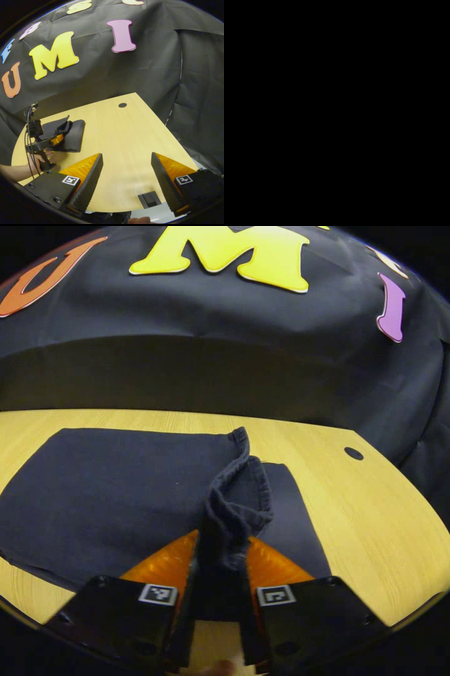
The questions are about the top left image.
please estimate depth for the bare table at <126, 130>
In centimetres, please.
44.4
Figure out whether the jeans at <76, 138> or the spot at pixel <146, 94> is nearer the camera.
jeans at <76, 138>
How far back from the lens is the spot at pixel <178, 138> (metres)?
0.893
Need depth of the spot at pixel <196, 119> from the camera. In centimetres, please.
63.2
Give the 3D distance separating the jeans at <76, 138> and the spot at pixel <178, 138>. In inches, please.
40.0
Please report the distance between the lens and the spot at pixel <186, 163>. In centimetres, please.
21.5
